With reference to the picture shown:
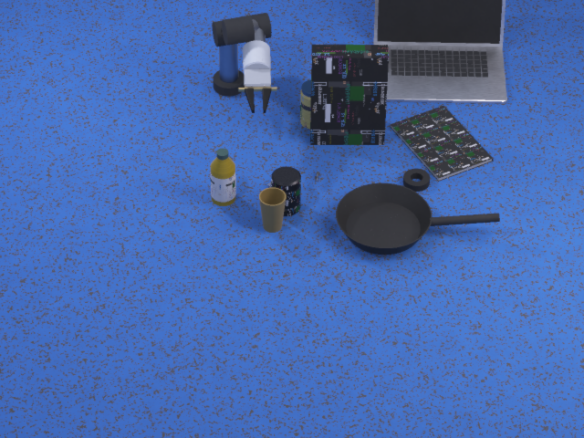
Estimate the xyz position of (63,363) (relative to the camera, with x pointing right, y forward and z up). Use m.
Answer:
(-0.533, 4.671, -0.337)

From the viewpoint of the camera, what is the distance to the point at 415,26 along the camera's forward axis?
5.516 metres

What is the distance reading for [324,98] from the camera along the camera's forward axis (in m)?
5.139

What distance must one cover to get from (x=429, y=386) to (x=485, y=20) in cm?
129.7

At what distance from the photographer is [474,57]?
550.3cm

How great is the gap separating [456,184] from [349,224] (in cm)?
31.7

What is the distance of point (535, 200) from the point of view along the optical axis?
509.6cm

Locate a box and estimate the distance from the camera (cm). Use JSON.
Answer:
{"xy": [349, 94], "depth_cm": 513.1}

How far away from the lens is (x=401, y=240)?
497.8 centimetres

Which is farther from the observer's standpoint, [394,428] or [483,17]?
[483,17]

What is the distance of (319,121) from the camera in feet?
17.039

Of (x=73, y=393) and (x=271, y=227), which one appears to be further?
(x=271, y=227)

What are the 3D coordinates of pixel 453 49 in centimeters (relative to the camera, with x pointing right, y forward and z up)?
(44.7, 552.8, 46.7)

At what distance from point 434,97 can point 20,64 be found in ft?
3.725

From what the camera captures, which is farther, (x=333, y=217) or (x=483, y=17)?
(x=483, y=17)

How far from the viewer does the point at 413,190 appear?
16.782ft

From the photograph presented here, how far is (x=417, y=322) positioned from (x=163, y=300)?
0.611 m

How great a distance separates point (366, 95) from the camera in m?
5.134
